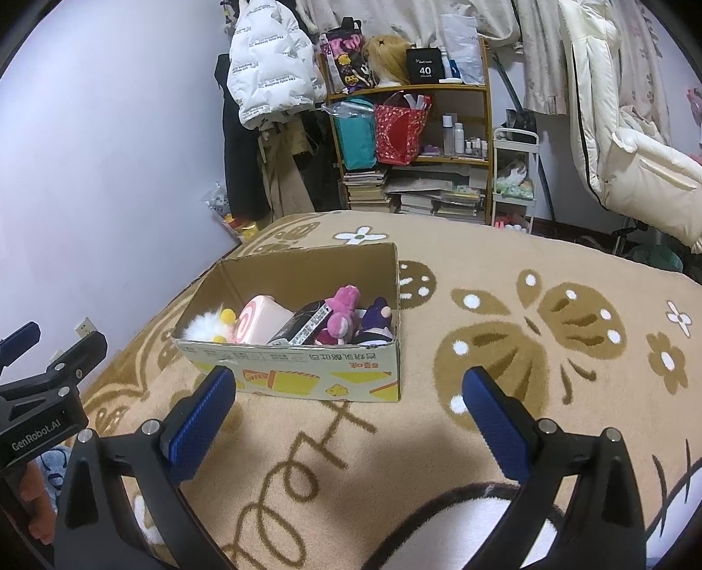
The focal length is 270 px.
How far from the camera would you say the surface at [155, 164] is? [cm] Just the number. 89.5
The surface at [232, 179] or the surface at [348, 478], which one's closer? surface at [348, 478]
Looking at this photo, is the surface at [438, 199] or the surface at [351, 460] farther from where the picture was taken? surface at [438, 199]
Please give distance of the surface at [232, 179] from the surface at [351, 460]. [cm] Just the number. 120.1
